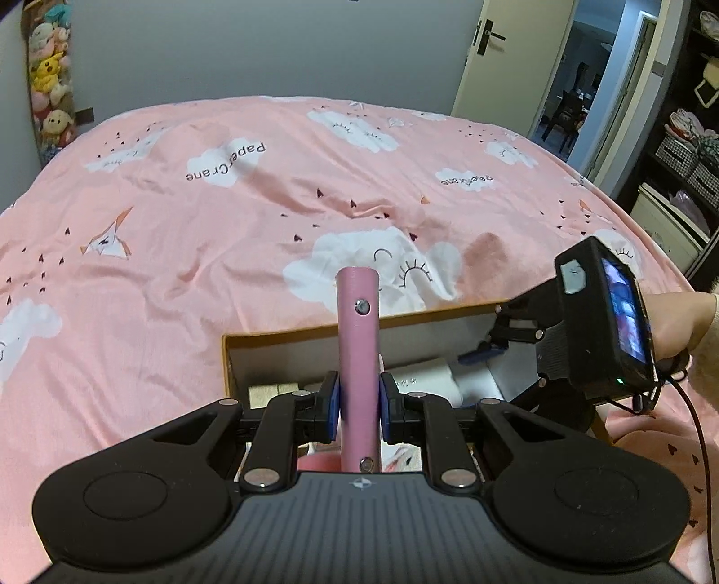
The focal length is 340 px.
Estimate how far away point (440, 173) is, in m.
0.729
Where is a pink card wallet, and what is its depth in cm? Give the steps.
Position in the image: (358, 360)
Endpoints: (339, 370), (380, 369)
Apparent span = √((380 - 339)² + (370 - 369)²) = 41 px
Real span ≈ 1.6 cm
Depth = focal length × real span / apparent span = 340 × 1.6 / 41 = 13.3 cm
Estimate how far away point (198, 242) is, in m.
0.404
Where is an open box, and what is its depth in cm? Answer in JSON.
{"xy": [288, 335], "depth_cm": 24.3}
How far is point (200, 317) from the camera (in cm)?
30.5
